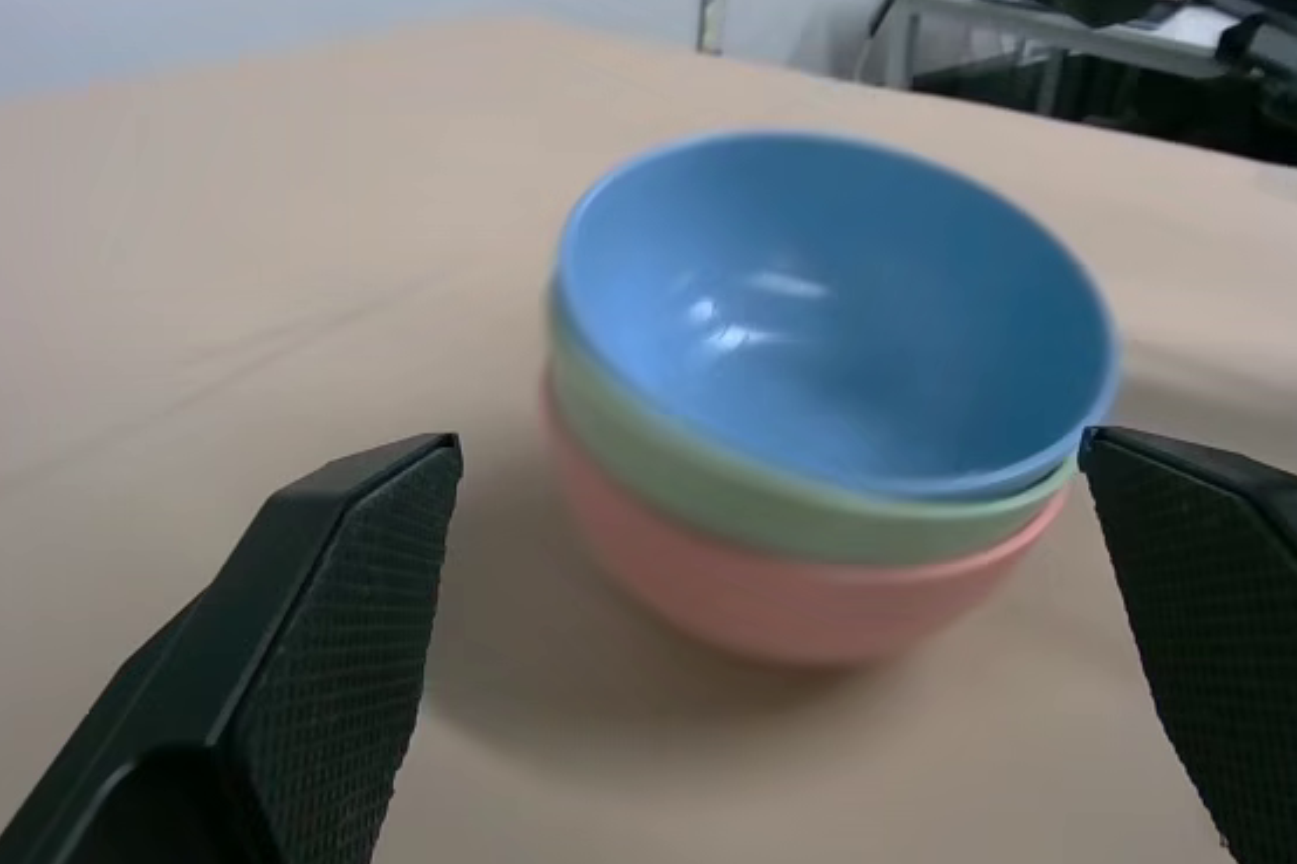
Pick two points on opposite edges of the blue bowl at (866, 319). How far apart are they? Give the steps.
Real span ≈ 13.2 cm
Endpoints: (564, 231), (1112, 392)
Span in pixels = √((1112 - 564)² + (392 - 231)²) = 571 px
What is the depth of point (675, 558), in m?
0.199
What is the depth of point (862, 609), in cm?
19.4
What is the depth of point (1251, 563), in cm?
7.3
